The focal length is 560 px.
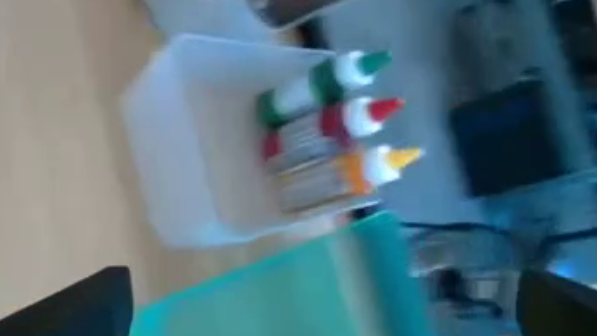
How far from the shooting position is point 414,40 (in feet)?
9.512

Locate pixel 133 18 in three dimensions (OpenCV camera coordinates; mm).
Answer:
(-116, -105, 395)

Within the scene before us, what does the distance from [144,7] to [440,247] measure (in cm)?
164.1

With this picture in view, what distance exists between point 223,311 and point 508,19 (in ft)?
10.353

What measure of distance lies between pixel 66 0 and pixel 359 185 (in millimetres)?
233

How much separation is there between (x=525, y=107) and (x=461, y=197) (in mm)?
511

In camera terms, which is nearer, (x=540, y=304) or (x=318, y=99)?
(x=540, y=304)

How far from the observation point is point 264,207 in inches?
17.40

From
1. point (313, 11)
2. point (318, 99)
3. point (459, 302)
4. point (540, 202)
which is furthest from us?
point (540, 202)

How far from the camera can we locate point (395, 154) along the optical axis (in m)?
0.405

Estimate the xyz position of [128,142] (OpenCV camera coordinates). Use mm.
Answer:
(-110, -16, 358)

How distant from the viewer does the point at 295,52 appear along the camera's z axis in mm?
418

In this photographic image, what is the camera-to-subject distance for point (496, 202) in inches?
119.66

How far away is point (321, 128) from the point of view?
1.378ft

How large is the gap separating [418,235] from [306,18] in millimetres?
1569

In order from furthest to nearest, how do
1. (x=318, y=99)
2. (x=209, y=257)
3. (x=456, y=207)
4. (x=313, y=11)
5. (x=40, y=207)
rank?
(x=456, y=207) > (x=313, y=11) > (x=318, y=99) > (x=209, y=257) > (x=40, y=207)

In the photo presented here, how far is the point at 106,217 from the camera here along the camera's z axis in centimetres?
33.2

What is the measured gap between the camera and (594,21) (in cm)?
277.0

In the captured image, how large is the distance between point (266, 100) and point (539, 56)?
2.694 meters

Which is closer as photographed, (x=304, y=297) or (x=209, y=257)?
(x=209, y=257)

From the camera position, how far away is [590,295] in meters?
0.091

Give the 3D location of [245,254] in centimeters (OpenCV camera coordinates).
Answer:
(-3.9, 6.4, 41.3)

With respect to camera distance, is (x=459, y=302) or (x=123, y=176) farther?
(x=459, y=302)
